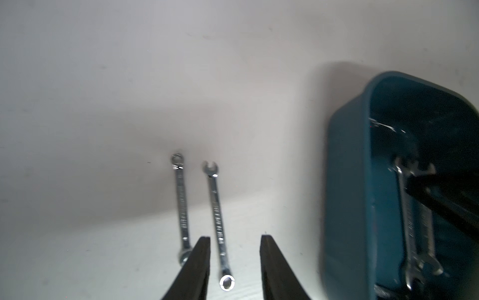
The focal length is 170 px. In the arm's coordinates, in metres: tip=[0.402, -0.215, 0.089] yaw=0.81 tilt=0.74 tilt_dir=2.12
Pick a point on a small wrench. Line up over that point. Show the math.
Small wrench: pixel (217, 220)
Where the gripper would land: (220, 220)
Gap right in the image ≈ -0.003 m
Gap up in the image ≈ 0.000 m
Image right, in the arm's axes = (cos(yaw), sin(yaw)) = (cos(0.81), sin(0.81)) = (0.689, 0.724)
Image up, in the arm's axes = (-sin(yaw), cos(yaw)) = (-0.724, 0.689)
Move = gap right × image right + gap up × image up = -0.003 × (0.689, 0.724) + 0.000 × (-0.724, 0.689) = (-0.002, -0.002) m
New position = tip + move = (0.402, -0.215) + (-0.002, -0.002) = (0.400, -0.217) m
Length of the move = √((-0.002)² + (-0.002)²) = 0.003 m
Lined up already (within 0.02 m)? 0.003 < 0.02, so yes
